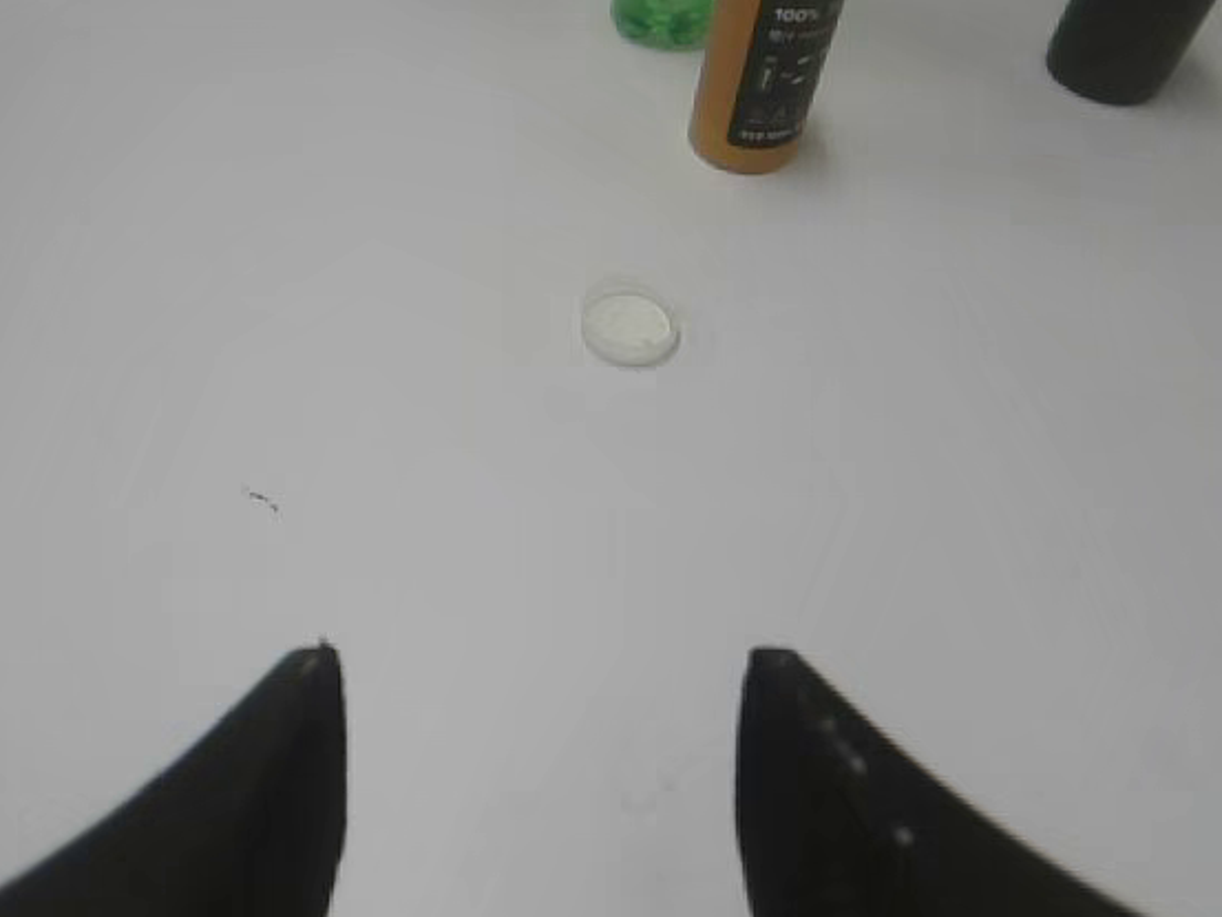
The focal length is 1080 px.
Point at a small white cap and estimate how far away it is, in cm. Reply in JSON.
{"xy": [630, 330], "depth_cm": 43.9}
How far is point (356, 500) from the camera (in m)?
0.383
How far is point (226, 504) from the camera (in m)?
0.377
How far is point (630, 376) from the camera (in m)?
0.425
